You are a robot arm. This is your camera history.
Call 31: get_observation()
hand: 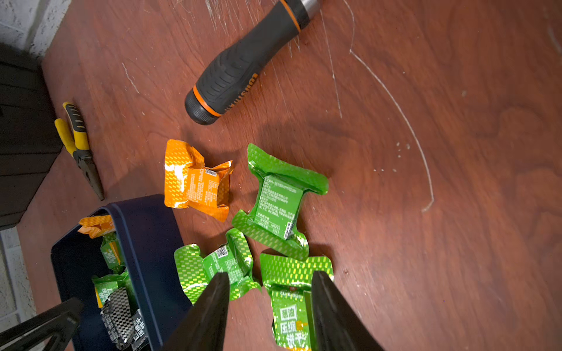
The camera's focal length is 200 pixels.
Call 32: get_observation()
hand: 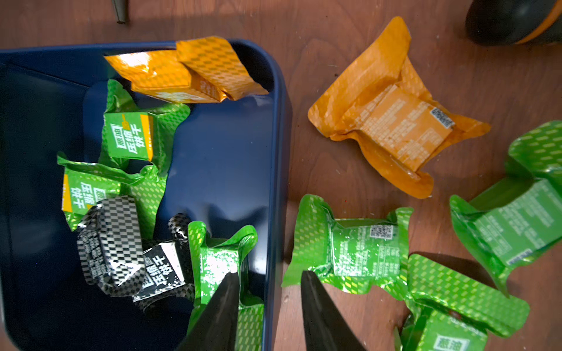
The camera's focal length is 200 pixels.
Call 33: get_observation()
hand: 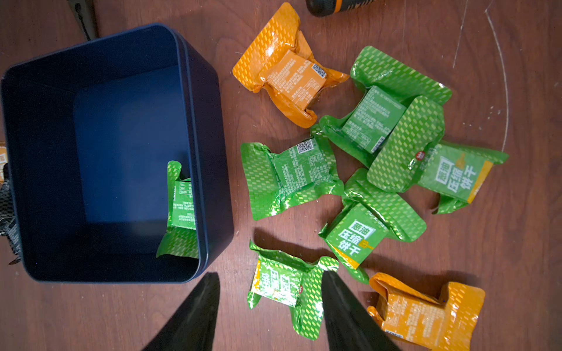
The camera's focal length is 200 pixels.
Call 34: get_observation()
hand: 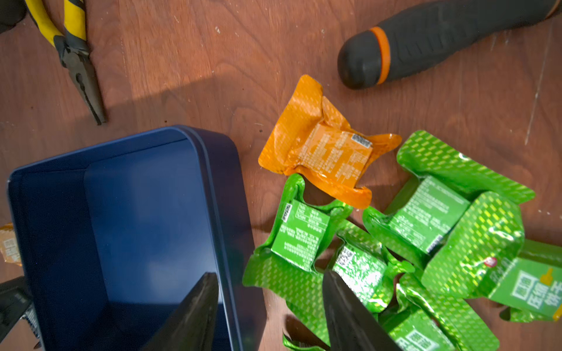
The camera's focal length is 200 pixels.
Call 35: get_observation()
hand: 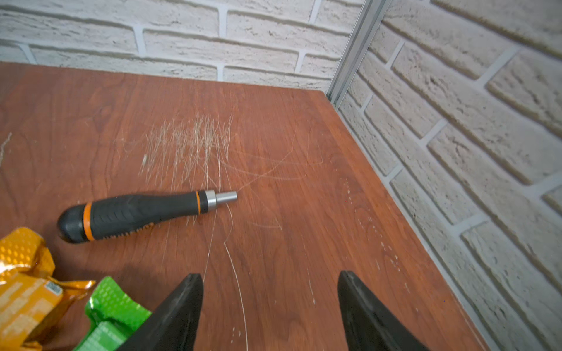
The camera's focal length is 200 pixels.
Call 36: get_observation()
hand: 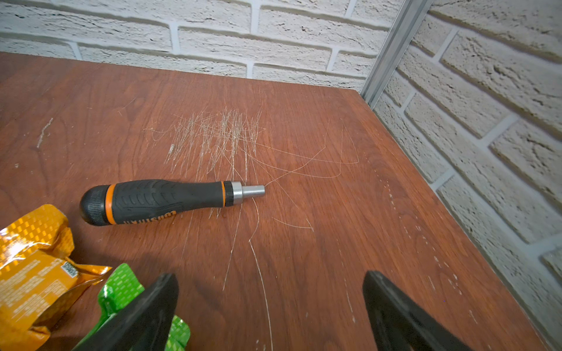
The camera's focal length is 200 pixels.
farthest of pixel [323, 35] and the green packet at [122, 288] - Pixel [323, 35]
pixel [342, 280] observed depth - 17.3 cm
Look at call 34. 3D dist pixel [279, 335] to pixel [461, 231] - 16.5 cm
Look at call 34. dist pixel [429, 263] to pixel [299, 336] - 12.3 cm
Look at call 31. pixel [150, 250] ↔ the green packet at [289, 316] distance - 15.1 cm
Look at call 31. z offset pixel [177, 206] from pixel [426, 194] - 8.7 cm
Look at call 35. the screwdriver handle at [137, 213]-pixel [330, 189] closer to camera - The screwdriver handle at [137, 213]
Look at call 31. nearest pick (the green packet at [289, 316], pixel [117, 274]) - The green packet at [289, 316]
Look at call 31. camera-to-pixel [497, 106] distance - 10.9 cm
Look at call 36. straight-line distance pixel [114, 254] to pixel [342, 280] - 18.8 cm
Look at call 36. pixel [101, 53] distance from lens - 35.1 cm
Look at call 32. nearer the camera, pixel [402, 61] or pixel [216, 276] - Pixel [402, 61]
